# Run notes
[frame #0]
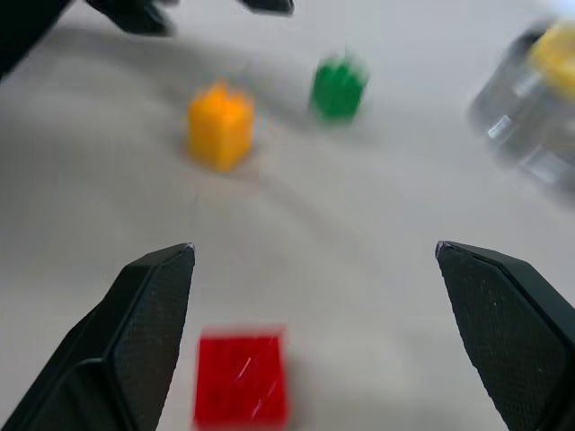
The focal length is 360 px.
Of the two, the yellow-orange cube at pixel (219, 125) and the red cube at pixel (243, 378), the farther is the yellow-orange cube.
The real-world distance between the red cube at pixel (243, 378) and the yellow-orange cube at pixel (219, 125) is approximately fifteen centimetres.
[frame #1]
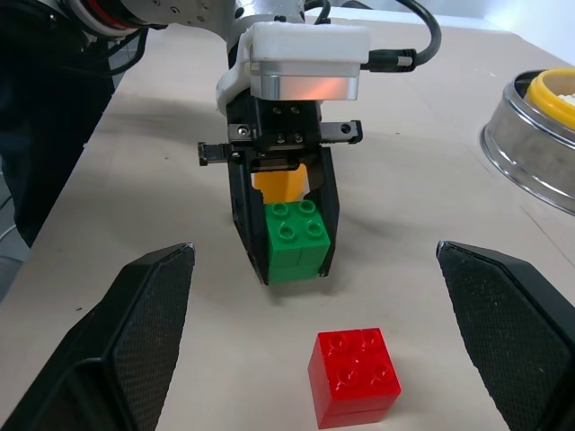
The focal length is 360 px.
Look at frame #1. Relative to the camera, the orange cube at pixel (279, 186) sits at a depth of twenty-four centimetres.
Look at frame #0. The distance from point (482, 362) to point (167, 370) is seven centimetres.
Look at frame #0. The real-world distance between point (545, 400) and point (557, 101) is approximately twenty-eight centimetres.
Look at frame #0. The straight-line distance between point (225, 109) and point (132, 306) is seventeen centimetres.
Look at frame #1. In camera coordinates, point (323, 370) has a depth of fifteen centimetres.
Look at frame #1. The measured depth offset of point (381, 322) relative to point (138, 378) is fourteen centimetres.
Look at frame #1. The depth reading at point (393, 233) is twenty-six centimetres.
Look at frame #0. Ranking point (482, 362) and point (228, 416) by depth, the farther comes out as point (228, 416).
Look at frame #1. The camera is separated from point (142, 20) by twenty-five centimetres.
